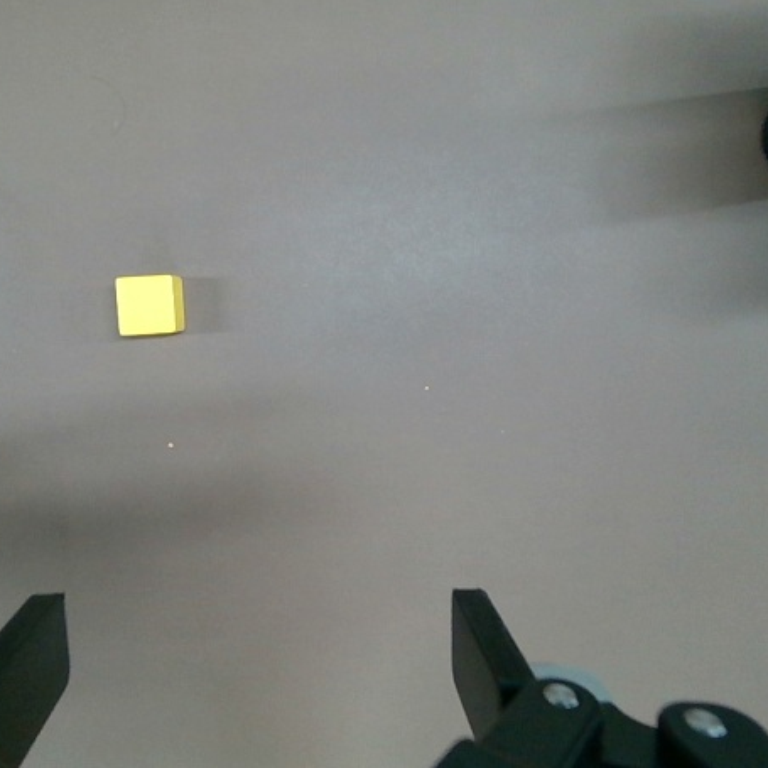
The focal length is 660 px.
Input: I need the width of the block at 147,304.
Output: About 0.057 m.
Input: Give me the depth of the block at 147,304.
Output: About 0.558 m.
